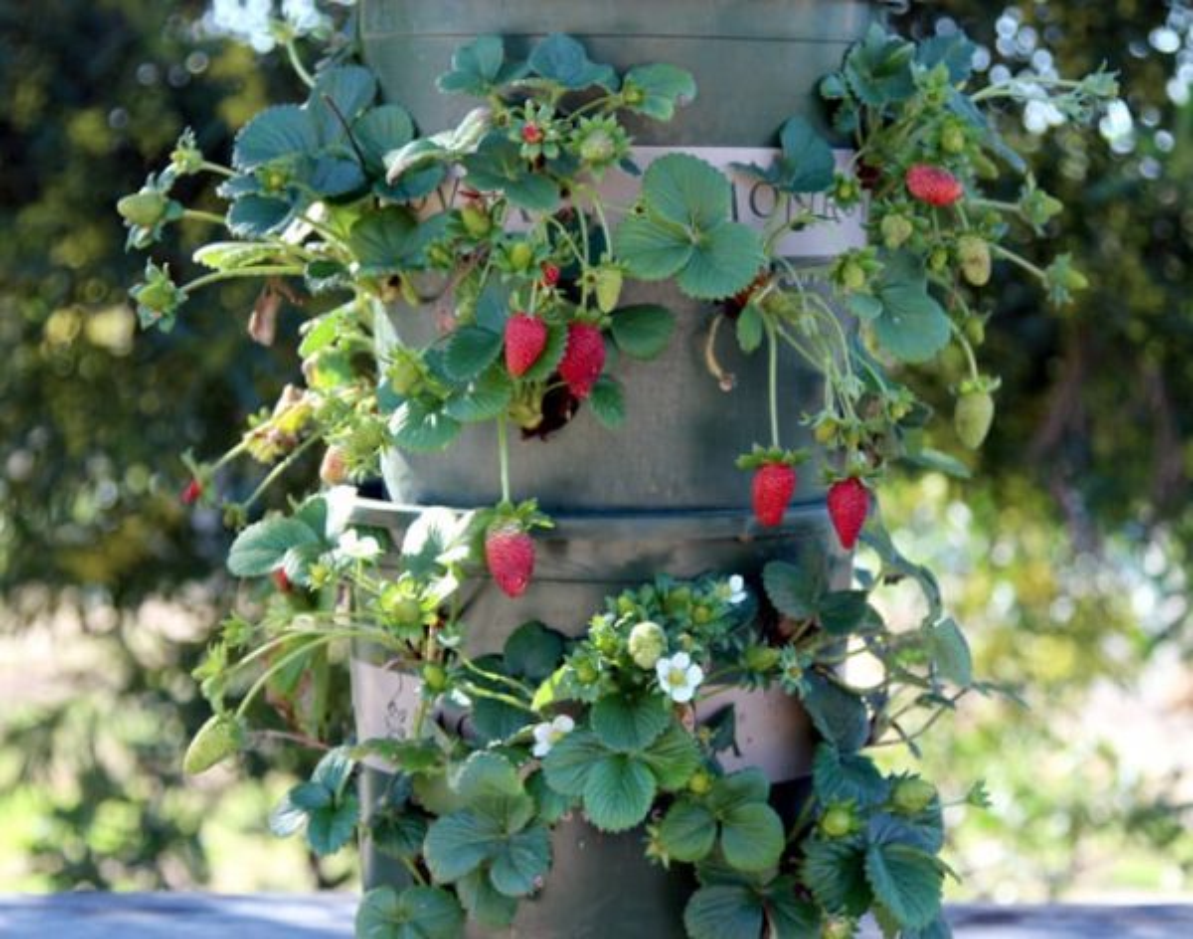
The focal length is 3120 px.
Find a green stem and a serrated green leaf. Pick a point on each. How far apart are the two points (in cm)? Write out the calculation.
Green stem: at (241, 273), depth ≈ 157.2 cm
Serrated green leaf: at (269, 546), depth ≈ 153.5 cm
Gap across the image ≈ 13.8 cm
Depth gap = 157.2 − 153.5 = 3.7 cm
Straight-line distance = √(gap across the image² + depth gap²) = √(13.8² + 3.7²) = 14.3 cm
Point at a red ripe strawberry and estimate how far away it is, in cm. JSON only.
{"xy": [583, 359], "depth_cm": 144.2}
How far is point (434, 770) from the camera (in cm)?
150.0
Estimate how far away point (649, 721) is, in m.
1.433
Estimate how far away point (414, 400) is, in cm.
147.6
